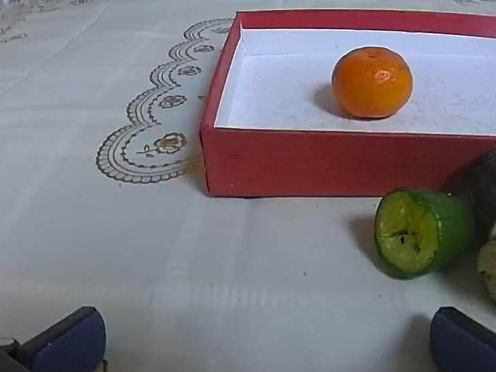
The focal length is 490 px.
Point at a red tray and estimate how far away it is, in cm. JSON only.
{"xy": [494, 82], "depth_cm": 31.3}
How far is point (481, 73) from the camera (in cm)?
32.3
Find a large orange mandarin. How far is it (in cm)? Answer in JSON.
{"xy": [373, 79], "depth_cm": 24.9}
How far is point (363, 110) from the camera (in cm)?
25.6
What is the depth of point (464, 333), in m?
0.11
